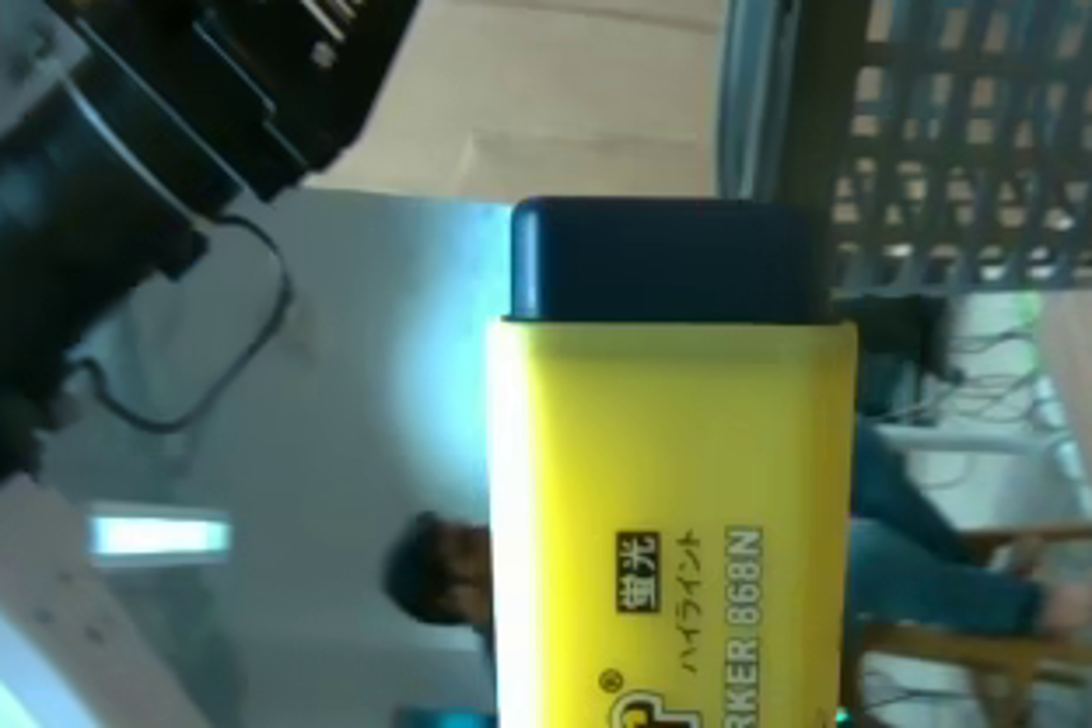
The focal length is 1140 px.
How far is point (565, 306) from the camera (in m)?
0.076
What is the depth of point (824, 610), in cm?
7.9
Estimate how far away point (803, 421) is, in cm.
7.5
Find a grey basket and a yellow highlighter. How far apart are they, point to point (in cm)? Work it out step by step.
Grey basket: pixel (1041, 82), depth ≈ 43.4 cm
Yellow highlighter: pixel (670, 355), depth ≈ 7.4 cm
Offset in the image plane ≈ 20.8 cm
Depth offset = 43.4 - 7.4 = 36.0 cm
Total distance = sqrt(offset in the image plane^2 + depth offset^2) = sqrt(20.8^2 + 36.0^2) = 41.6 cm
